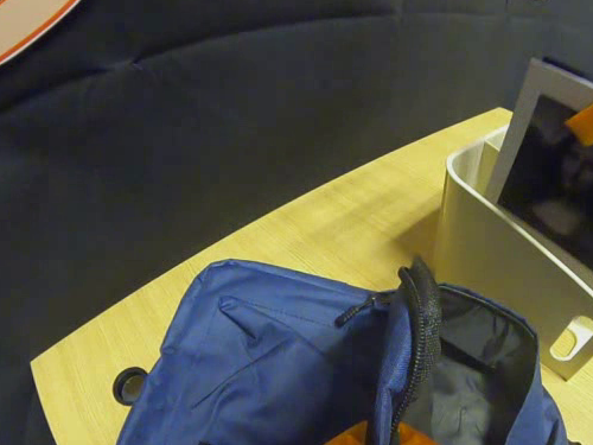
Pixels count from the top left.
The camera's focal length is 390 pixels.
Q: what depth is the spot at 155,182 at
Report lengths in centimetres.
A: 39.3 centimeters
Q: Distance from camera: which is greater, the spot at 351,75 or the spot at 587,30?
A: The spot at 587,30
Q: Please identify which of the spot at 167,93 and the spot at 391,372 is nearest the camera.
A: The spot at 391,372
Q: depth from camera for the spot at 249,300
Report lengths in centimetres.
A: 32.0 centimeters
